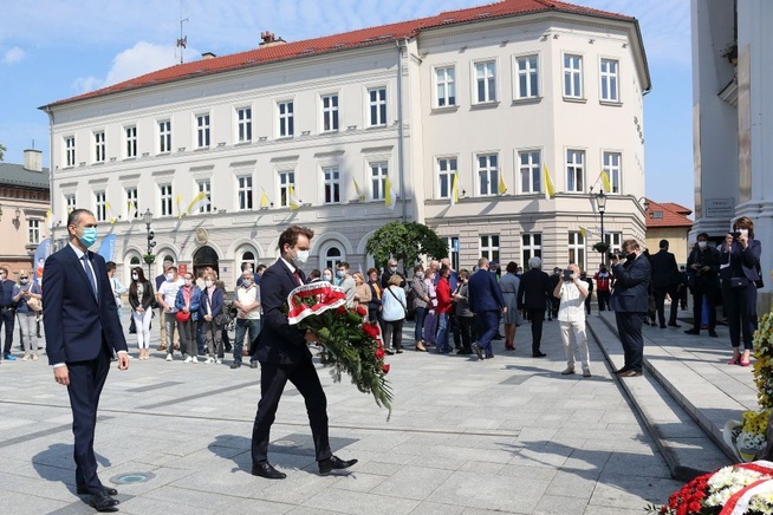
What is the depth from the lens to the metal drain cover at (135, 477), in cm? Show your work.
Edge pixels: (110, 480), (154, 476)
True size across the view: about 34.4 cm
Apparent size = sqrt((154 - 110)^2 + (480 - 476)^2) = 44 px
Focal length: about 750 px
Distance from the camera = focal length * true size / apparent size = 750 * 34.4 / 44 = 586.4 cm
